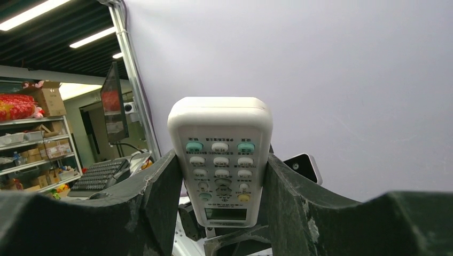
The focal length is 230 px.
Euclidean distance to the white remote control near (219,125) from fingertips (centimetres): 4
